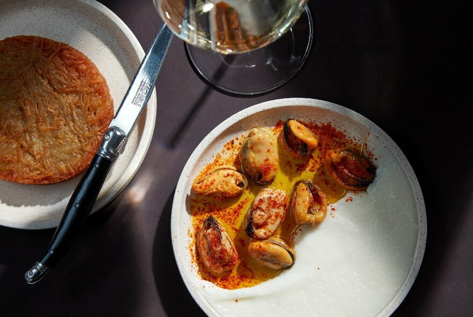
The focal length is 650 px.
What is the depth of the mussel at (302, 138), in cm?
46.3
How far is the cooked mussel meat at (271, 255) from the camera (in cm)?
45.8
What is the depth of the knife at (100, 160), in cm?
44.5
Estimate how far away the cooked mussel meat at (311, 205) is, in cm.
46.1
